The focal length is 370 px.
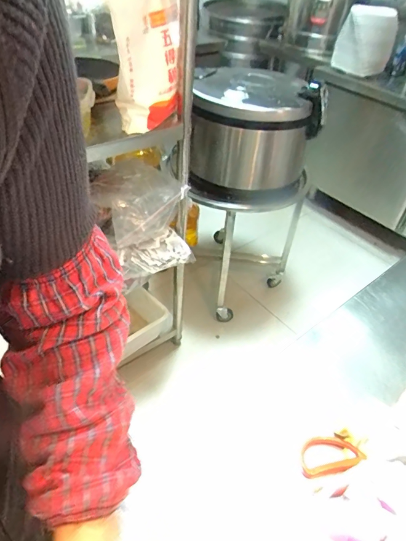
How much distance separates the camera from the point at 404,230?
7.009ft

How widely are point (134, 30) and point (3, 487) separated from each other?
87.0cm

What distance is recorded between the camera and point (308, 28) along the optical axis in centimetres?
207.3

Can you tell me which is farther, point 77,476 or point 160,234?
point 160,234

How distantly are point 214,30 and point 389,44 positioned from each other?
1.197 m

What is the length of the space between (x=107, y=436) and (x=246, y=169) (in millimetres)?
1150

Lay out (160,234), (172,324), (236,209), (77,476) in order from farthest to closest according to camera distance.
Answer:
(172,324), (236,209), (160,234), (77,476)

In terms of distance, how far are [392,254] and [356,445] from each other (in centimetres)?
196.6

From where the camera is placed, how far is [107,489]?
27.7cm

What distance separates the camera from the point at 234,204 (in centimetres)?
126.3

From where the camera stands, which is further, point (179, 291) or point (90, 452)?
point (179, 291)

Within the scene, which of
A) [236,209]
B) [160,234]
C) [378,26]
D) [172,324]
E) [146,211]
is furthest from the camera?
[378,26]

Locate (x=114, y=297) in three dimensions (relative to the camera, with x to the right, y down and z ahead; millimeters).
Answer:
(-75, 23, 314)

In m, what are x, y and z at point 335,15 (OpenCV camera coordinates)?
(0.757, -1.457, 2.126)

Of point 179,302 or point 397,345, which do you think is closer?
point 397,345

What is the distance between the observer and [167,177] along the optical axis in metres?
1.059

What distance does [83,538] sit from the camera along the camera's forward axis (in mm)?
267

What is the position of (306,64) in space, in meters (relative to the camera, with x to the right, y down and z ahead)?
(0.646, -1.283, 2.319)

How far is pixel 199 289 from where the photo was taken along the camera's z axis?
181.7 cm

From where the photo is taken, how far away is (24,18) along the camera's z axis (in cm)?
15.0

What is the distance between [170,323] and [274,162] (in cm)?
73.2

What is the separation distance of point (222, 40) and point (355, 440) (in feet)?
8.403

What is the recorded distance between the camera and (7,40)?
0.147 metres
